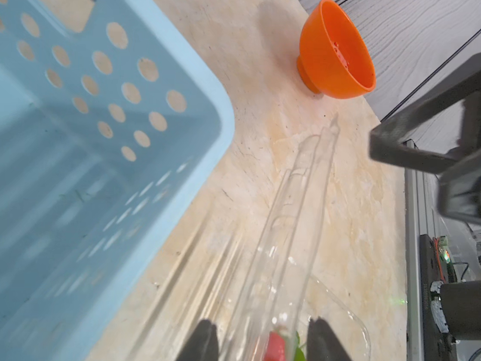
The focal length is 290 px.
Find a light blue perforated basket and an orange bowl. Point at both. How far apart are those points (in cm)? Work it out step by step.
Light blue perforated basket: pixel (22, 164), depth ≈ 12.1 cm
Orange bowl: pixel (335, 64), depth ≈ 29.5 cm
Gap across the image ≈ 20.5 cm
Depth gap = 29.5 - 12.1 = 17.4 cm
Distance = √(gap across the image² + depth gap²) = √(20.5² + 17.4²) = 26.9 cm
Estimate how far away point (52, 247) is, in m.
0.119
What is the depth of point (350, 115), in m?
0.410
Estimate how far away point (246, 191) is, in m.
0.219
